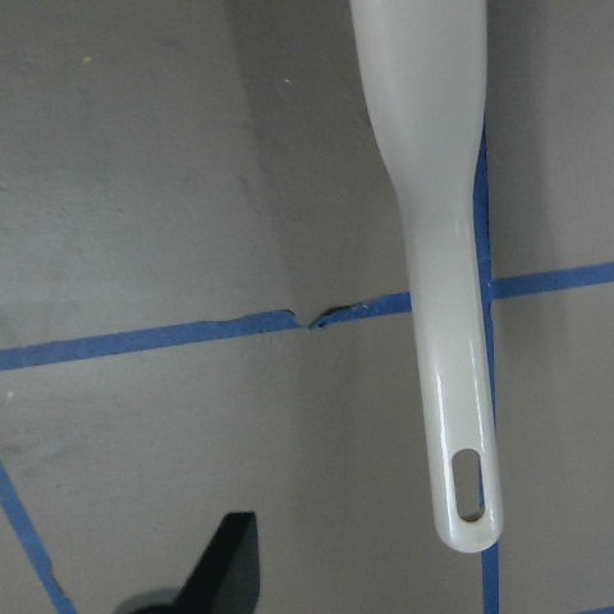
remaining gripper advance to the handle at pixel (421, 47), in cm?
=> 2.3 cm.
